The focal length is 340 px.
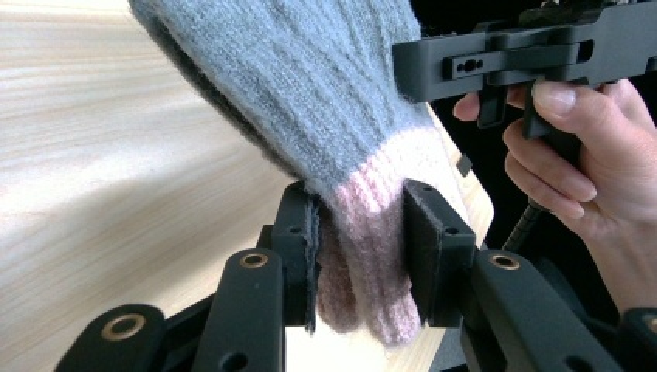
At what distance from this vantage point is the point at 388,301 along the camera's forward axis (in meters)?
0.096

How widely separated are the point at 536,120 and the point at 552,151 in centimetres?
3.2

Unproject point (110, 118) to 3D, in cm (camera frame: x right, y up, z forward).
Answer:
(-12.7, 3.9, 19.4)

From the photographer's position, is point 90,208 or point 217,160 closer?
point 90,208

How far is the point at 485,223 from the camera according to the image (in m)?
0.448

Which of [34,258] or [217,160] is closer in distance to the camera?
[34,258]

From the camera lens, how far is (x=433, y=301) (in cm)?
7.8

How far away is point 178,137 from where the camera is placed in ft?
0.713

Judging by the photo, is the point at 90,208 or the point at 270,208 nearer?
the point at 90,208

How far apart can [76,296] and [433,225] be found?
16.5cm

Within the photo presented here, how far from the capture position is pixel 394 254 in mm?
95

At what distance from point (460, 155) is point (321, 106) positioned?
0.440 metres

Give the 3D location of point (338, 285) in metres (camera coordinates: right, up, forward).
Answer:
(0.003, -0.029, 0.098)

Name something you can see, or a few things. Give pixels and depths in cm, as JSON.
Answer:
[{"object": "pink cuff", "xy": [364, 256], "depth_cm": 9.0}]

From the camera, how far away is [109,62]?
0.207m

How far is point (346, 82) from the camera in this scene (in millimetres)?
96

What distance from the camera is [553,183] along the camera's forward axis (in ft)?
0.582

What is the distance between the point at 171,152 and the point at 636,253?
286mm
